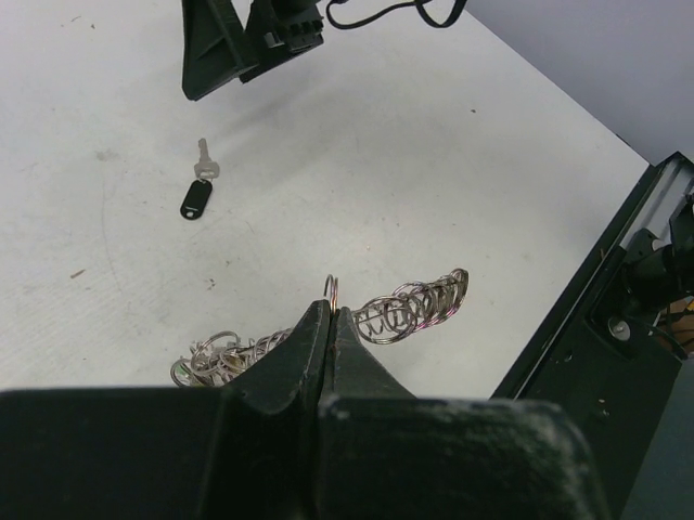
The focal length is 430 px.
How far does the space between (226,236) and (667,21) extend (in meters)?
0.669

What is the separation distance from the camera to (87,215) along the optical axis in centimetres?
39.1

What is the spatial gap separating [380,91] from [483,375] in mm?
381

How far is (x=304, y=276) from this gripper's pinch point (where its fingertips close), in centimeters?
27.6

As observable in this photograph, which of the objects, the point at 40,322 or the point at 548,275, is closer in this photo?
the point at 40,322

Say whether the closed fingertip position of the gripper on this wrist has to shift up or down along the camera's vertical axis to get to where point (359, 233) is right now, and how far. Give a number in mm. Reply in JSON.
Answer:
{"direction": "up", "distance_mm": 51}

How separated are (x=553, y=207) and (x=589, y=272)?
9.6 cm

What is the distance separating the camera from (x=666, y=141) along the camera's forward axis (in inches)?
26.52

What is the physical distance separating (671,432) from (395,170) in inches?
16.66

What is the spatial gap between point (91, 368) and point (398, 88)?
1.603 ft

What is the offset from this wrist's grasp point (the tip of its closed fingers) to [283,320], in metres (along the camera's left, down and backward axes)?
(0.052, 0.034, -0.250)

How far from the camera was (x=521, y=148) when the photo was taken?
59.3 centimetres

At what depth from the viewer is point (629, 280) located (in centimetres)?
51.8

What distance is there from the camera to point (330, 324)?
0.398 ft

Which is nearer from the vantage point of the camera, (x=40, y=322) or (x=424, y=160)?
(x=40, y=322)

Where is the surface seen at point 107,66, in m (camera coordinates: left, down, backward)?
(0.263, -0.221, -0.469)

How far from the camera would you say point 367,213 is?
0.476 meters

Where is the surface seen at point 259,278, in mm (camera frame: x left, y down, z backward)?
(82, 13, -410)

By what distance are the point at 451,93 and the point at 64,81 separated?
47.8 centimetres

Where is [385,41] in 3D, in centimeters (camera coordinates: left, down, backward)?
(-5.9, -32.4, -61.5)

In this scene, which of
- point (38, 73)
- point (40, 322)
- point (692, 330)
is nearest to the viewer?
point (40, 322)

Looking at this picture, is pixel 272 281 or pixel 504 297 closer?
pixel 272 281

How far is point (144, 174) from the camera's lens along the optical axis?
16.70 inches

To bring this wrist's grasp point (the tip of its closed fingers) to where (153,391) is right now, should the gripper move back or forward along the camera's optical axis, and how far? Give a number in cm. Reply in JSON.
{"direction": "back", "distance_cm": 11.5}

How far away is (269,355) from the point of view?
3.78 inches

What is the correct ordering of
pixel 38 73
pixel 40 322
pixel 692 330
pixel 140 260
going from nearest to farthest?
1. pixel 40 322
2. pixel 140 260
3. pixel 38 73
4. pixel 692 330

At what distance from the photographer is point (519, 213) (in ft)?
1.768
